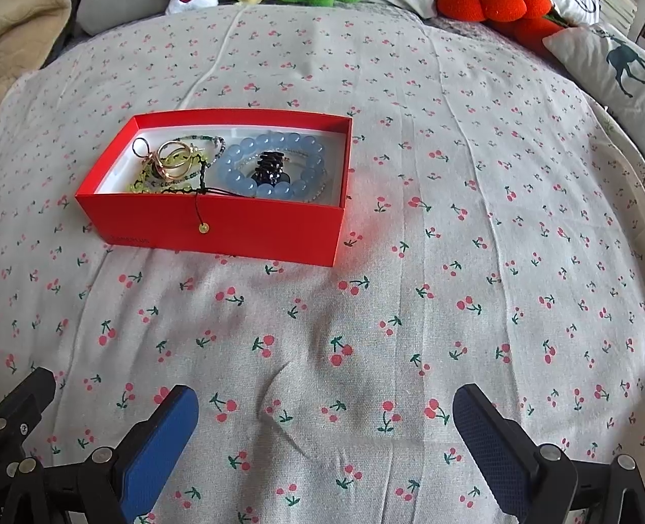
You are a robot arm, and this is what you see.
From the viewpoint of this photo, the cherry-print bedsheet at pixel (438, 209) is 23.2 centimeters away.
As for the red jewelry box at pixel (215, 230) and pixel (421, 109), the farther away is pixel (421, 109).
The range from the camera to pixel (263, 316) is 18.6 centimeters.
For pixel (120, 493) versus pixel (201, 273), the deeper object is pixel (201, 273).
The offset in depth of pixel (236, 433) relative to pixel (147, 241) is -5.7 centimeters.
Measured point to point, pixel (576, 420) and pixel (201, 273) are 28.8 centimeters apart.
